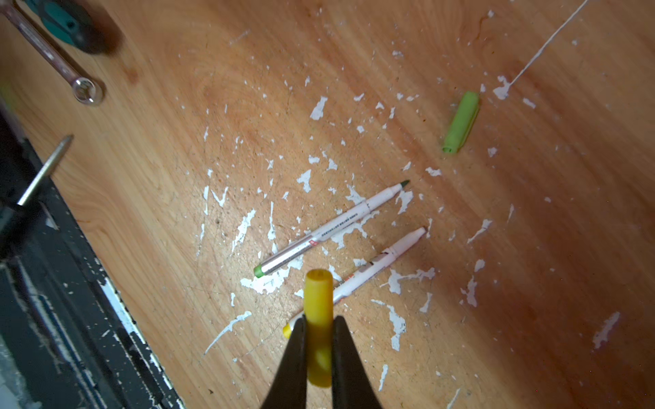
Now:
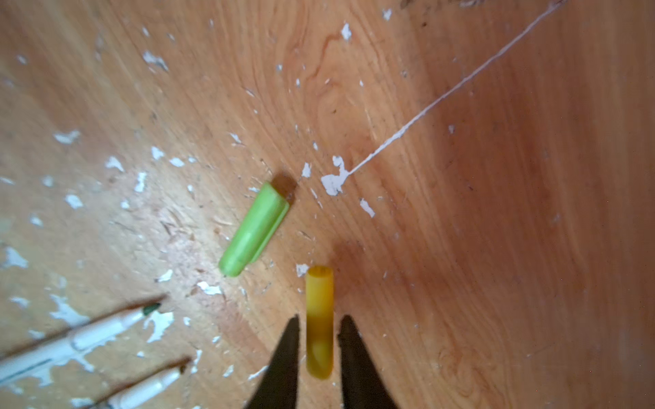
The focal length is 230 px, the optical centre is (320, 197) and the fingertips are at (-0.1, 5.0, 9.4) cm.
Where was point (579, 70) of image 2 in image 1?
out of view
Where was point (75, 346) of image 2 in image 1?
[368, 206]
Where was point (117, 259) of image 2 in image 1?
[380, 159]
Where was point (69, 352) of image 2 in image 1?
[366, 209]
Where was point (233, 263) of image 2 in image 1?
[454, 139]
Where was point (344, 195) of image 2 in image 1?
[510, 97]
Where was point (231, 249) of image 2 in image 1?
[451, 131]
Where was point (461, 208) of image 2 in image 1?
[602, 90]
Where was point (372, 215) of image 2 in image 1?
[534, 107]
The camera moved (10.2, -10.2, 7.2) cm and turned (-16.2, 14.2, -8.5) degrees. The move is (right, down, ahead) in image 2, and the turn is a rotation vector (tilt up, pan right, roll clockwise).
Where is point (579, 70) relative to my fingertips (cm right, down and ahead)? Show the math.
Same point in image 1: out of view, so can't triangulate
Depth by eye ≈ 11.1 cm
Right of the camera ≈ 12.6 cm
Down from the camera ≈ -5.8 cm
From the fingertips = (right, down, depth) - fingertips = (12.6, -5.8, 11.1) - (-0.1, 5.0, 9.4) = (12.7, -10.8, 1.7) cm
Between the fingers? no
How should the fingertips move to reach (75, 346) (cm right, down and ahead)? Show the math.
Same point in image 1: (368, 206)
Lens distortion: small
Corrected for the turn = (368, 206) rotated by (16.2, -14.2, 8.5) degrees = (314, 143)
Shift in x = 314 - 75 = 239 px
Pixels from centre = 314 - 320 = -6 px
Depth = (focal length * move right - pixels from centre * move ahead) / shift = (230 * 10.2 - (-6) * 7.2) / 239 = (2346 - (-43.2)) / 239 = 2389.2 / 239 = 10.0 cm
Right of the camera ≈ -10.7 cm
Down from the camera ≈ 6.1 cm
From the fingertips = (right, down, depth) - fingertips = (-10.7, 6.1, 10.0) - (-0.1, 5.0, 9.4) = (-10.6, 1.1, 0.6) cm
Between the fingers? no
